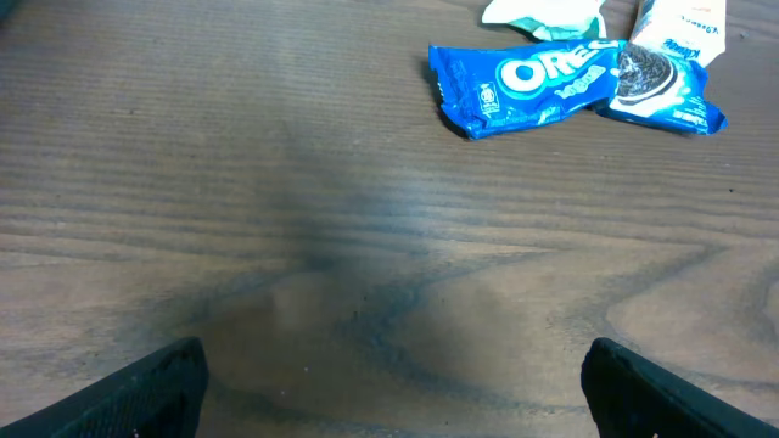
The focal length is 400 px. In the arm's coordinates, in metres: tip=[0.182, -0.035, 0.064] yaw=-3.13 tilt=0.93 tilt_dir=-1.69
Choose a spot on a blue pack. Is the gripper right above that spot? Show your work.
Blue pack: at (515, 89)
Where the gripper would land: (357, 383)
Gap right in the picture ≈ 0.077 m
Gap up in the picture ≈ 0.149 m
Picture right, in the arm's axes = (cos(yaw), sin(yaw)) = (cos(-3.13), sin(-3.13)) = (-1.000, -0.012)
Picture up, in the arm's axes = (-sin(yaw), cos(yaw)) = (0.012, -1.000)
Move = gap right * picture right + gap up * picture up = 0.077 * (-1.000, -0.012) + 0.149 * (0.012, -1.000) = (-0.075, -0.150) m
New position = tip + move = (0.182, -0.035) + (-0.075, -0.150) = (0.107, -0.185) m
Length of the move = sqrt((-0.075)^2 + (-0.150)^2) = 0.168 m
Lined up (within 0.02 m)? 0.168 >= 0.02, so no
